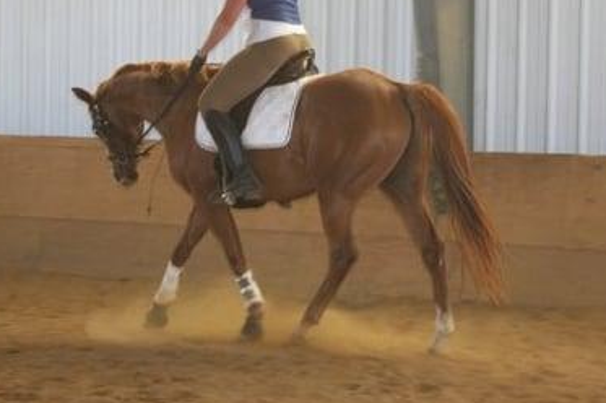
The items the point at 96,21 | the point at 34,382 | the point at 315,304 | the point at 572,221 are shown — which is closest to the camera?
the point at 34,382

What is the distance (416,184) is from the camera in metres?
14.0

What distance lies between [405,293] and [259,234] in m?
1.68

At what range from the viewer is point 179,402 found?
1093 centimetres

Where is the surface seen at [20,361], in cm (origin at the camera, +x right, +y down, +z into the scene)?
(-146, 83, 1282)

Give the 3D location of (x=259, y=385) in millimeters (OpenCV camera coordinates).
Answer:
(-208, 873, 11726)

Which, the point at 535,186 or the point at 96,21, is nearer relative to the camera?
the point at 535,186

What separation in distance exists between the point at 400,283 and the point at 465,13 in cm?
210

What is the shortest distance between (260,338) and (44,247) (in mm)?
6195

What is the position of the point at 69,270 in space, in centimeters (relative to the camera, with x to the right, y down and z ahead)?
(-191, 57, 2025)

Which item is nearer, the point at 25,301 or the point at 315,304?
the point at 315,304

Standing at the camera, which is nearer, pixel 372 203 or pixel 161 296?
pixel 161 296

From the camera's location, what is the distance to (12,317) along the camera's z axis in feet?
53.9

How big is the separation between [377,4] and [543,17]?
1773 mm

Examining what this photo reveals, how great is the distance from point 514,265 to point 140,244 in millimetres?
3895

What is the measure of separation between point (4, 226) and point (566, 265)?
593 centimetres

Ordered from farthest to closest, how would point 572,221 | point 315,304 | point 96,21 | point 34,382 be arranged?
point 96,21 → point 572,221 → point 315,304 → point 34,382

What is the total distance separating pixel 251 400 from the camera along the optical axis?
36.3ft

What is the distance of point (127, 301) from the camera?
18.0 metres

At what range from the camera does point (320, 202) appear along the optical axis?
1413cm

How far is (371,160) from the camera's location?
13.7 metres

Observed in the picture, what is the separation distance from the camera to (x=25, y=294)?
60.8 feet

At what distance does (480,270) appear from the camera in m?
13.8
